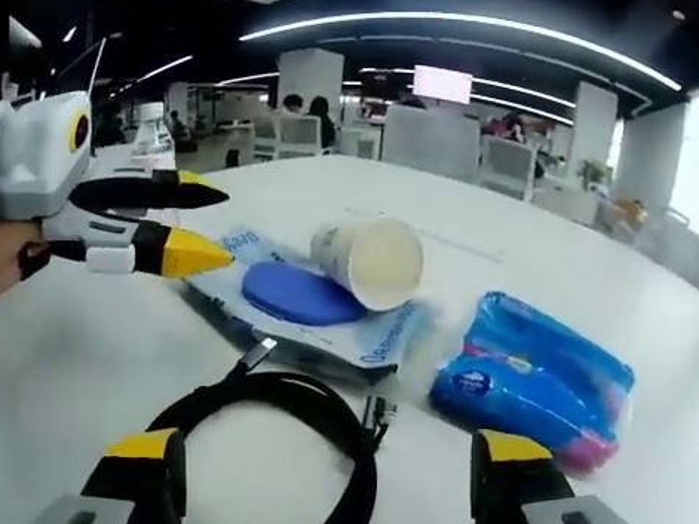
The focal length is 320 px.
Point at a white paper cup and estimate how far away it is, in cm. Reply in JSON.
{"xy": [371, 257], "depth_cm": 22.0}
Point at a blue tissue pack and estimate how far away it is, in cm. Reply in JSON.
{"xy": [529, 379], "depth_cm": 15.9}
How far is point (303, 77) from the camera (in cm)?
437.1
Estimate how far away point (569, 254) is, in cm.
44.8
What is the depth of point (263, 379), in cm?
17.8
